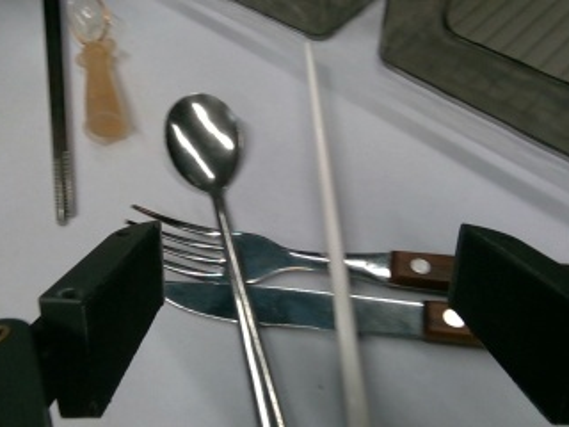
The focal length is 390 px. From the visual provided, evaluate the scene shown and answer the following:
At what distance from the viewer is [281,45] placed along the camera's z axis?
23.0 centimetres

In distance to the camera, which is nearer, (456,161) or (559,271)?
(559,271)

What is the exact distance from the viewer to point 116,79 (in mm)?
231

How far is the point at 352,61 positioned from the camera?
216mm

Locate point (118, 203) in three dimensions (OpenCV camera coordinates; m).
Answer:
(-0.080, -0.005, 0.182)

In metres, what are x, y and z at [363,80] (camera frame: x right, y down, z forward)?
(0.042, -0.071, 0.208)

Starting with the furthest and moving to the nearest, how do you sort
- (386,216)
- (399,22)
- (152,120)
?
(152,120)
(399,22)
(386,216)

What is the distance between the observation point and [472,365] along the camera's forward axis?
131 mm

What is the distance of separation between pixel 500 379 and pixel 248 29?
0.225 meters

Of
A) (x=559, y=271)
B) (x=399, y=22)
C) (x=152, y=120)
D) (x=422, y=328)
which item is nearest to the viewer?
(x=559, y=271)

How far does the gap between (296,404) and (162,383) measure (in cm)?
4.8

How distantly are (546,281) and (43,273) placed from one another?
0.181 meters

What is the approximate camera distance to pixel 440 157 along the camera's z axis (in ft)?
0.583

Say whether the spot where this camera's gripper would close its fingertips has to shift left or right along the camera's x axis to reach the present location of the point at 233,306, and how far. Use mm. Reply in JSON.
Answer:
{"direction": "left", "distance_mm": 24}

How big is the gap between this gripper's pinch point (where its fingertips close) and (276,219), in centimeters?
5.7

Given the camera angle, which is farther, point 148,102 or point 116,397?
point 148,102

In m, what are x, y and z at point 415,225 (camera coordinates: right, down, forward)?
(0.053, 0.005, 0.161)

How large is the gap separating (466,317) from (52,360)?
85 millimetres

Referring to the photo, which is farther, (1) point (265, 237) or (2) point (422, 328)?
(1) point (265, 237)

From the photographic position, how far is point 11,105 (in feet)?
0.752

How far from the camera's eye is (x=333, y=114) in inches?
7.76

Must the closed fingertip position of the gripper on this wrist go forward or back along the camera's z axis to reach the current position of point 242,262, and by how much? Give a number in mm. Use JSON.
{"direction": "forward", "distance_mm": 46}

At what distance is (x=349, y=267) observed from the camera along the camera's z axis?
0.152 meters

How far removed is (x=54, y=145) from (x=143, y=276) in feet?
0.536

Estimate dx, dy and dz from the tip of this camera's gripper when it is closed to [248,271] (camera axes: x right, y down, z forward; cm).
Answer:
(-1.9, 1.7, 4.3)

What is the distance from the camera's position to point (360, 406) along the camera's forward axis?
0.126 meters

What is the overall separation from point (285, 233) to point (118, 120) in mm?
108
